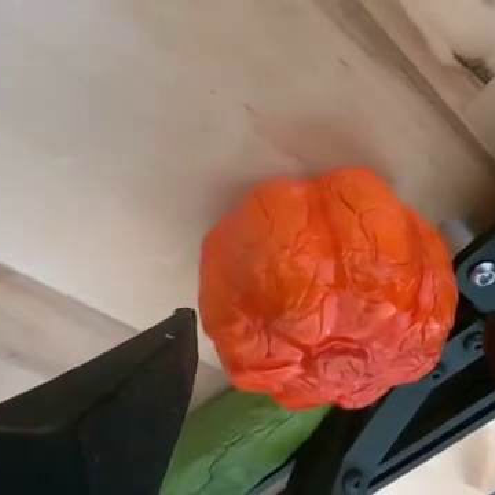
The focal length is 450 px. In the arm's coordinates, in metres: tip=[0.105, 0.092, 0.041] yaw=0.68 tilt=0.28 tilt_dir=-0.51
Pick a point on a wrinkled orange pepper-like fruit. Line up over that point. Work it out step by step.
Wrinkled orange pepper-like fruit: at (323, 286)
Spot straight below the gripper: (344, 314)
Offset right in the picture: about -0.006 m
Offset up in the picture: about 0.007 m
Picture right, in the arm's axes = (cos(yaw), sin(yaw)) = (cos(0.68), sin(0.68)) = (0.778, 0.629)
Picture up, in the arm's axes = (-sin(yaw), cos(yaw)) = (-0.629, 0.778)
Move = offset right * picture right + offset up * picture up = -0.006 * (0.778, 0.629) + 0.007 * (-0.629, 0.778) = (-0.009, 0.002) m
Goal = tip + move = (0.105, 0.092) + (-0.009, 0.002) = (0.096, 0.094) m
Length of the move = sqrt((-0.009)^2 + 0.002^2) = 0.009 m
Lined up before moving (within 0.02 m)? 0.009 < 0.02, so yes
